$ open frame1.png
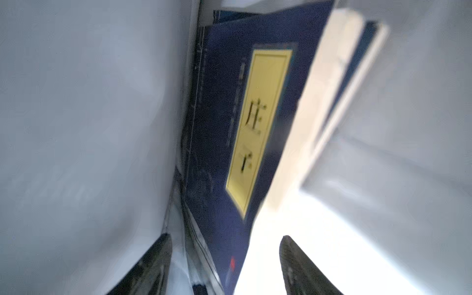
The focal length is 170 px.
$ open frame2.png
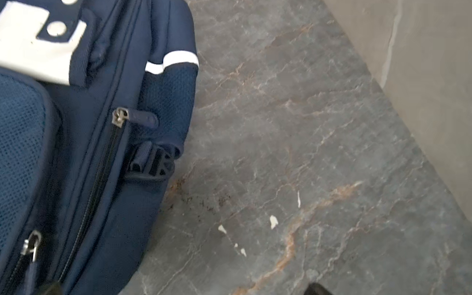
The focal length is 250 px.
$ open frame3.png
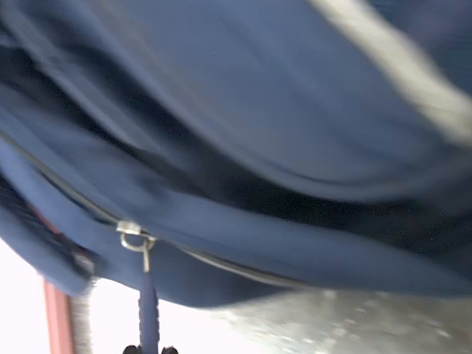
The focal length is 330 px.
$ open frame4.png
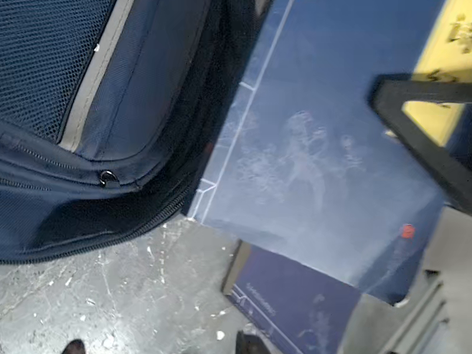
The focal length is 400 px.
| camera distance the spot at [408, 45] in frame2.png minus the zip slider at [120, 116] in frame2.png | 184 millimetres. |
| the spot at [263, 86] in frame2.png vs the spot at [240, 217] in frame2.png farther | The spot at [263, 86] in frame2.png. |
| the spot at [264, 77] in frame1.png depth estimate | 95 millimetres. |
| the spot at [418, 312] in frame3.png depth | 176 millimetres. |
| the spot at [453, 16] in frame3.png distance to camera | 125 millimetres. |
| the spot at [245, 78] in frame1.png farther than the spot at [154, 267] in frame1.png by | 40 millimetres. |
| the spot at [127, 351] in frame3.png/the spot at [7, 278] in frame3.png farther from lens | The spot at [7, 278] in frame3.png. |
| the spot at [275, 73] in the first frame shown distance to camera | 88 millimetres. |
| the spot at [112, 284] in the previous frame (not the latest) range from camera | 173 millimetres. |
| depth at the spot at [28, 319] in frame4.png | 230 millimetres. |
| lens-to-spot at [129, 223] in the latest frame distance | 233 millimetres. |
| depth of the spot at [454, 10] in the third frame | 125 millimetres. |
